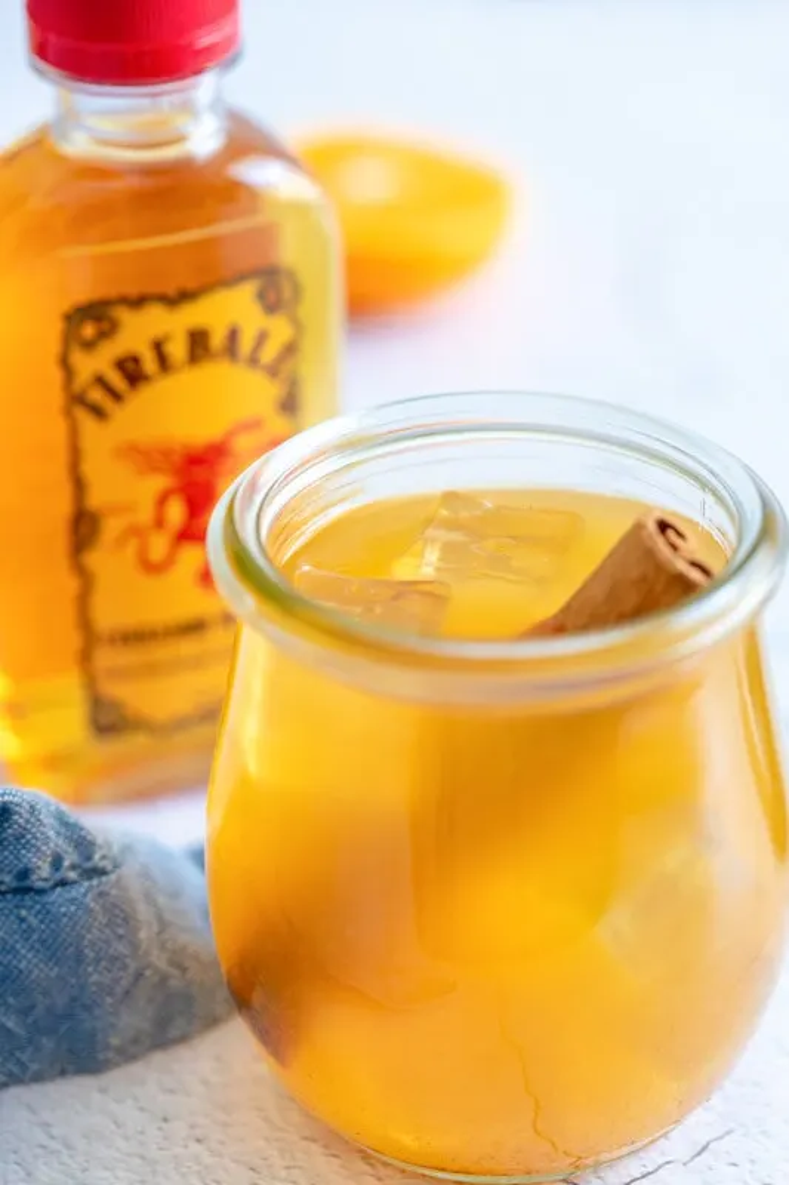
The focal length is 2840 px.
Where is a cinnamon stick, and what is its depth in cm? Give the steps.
Position in the image: (632, 579)
Edge pixels: (524, 636), (692, 544)
Size in the image = sqrt((692 - 524)^2 + (636 - 544)^2) = 192 px
Physical size ≈ 2.5 cm
Depth = focal length * physical size / size in the image = 2840 * 2.5 / 192 = 37.0 cm
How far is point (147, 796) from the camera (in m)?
0.48
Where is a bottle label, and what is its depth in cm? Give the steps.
Position in the image: (169, 482)
Edge pixels: (125, 730), (200, 291)
Size in the image = sqrt((200 - 125)^2 + (730 - 291)^2) = 445 px
Physical size ≈ 7.4 cm
Depth = focal length * physical size / size in the image = 2840 * 7.4 / 445 = 47.2 cm
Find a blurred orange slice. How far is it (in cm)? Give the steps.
Position in the image: (407, 217)
Edge pixels: (298, 147), (481, 264)
Size in the image = sqrt((481 - 298)^2 + (264 - 147)^2) = 217 px
Physical size ≈ 4.7 cm
Depth = focal length * physical size / size in the image = 2840 * 4.7 / 217 = 61.5 cm
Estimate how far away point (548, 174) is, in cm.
68.9
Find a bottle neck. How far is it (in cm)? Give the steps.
Position in the image: (141, 119)
Edge pixels: (52, 125), (225, 114)
Size in the image = sqrt((225 - 52)^2 + (125 - 114)^2) = 173 px
Physical size ≈ 2.8 cm
Depth = focal length * physical size / size in the image = 2840 * 2.8 / 173 = 46.0 cm
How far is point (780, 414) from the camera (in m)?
0.58
